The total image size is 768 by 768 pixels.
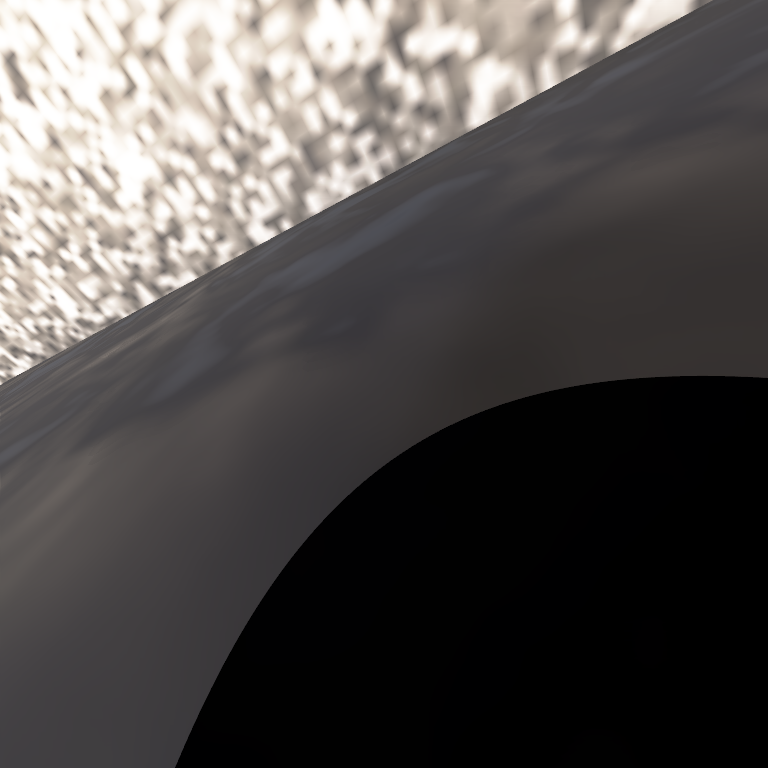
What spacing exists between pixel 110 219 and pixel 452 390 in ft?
0.680

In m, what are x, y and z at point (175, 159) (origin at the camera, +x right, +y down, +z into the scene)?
(-0.084, -0.090, 0.145)

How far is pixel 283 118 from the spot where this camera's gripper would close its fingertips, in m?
0.106

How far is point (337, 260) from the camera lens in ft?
0.208

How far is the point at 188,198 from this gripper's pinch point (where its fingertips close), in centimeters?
12.1

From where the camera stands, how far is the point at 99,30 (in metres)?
0.123

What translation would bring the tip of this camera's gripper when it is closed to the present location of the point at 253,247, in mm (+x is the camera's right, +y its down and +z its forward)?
(-63, -64, 33)

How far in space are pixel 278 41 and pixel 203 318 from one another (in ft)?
0.343

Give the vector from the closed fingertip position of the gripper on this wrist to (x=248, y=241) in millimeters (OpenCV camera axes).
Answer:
(-65, -66, 31)

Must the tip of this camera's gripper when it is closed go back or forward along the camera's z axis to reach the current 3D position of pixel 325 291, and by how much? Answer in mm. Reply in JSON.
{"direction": "back", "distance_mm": 80}

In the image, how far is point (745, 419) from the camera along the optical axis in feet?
0.081

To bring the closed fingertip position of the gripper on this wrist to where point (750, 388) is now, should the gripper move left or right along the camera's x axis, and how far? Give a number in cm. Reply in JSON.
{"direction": "right", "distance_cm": 2.2}

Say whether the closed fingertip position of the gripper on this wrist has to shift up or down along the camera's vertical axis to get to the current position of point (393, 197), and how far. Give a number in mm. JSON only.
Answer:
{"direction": "up", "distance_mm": 48}

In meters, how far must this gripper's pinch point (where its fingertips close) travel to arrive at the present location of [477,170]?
0.077

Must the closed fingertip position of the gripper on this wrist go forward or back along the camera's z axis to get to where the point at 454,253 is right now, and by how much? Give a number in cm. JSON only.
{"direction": "back", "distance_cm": 9.2}

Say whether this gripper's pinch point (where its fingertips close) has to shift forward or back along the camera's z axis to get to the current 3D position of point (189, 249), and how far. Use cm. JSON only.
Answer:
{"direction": "forward", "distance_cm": 3.8}

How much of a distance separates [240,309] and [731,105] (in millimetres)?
71

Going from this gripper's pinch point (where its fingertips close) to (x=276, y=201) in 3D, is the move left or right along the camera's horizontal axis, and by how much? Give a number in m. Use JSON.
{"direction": "left", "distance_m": 0.048}

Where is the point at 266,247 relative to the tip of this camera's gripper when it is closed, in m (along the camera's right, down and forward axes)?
(-0.048, -0.053, 0.004)

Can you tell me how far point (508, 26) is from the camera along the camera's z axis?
0.356 feet
